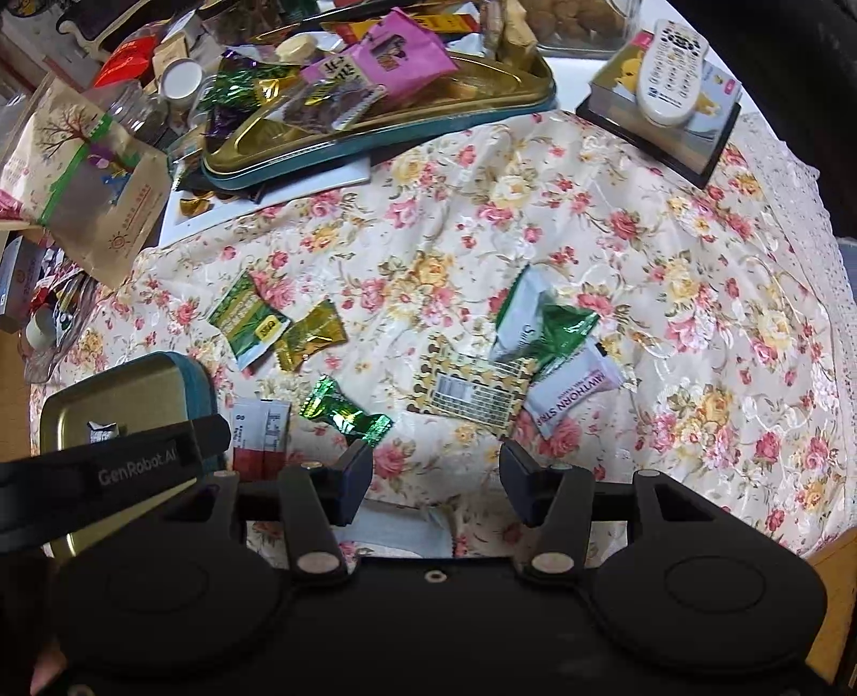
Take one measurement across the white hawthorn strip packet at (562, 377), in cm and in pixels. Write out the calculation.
Physical size ≈ 2.8 cm
Opposite edges: (552, 363), (580, 401)
Size in the image = √((580 - 552)² + (401 - 363)²) = 47 px
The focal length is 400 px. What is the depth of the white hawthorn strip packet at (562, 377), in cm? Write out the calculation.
Depth = focal length × physical size / size in the image = 400 × 2.8 / 47 = 23.8 cm
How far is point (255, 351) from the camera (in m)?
0.270
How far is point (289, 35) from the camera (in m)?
0.263
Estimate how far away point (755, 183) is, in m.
0.238
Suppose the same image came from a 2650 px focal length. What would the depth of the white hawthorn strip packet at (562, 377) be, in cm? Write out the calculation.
Depth = focal length × physical size / size in the image = 2650 × 2.8 / 47 = 157.9 cm
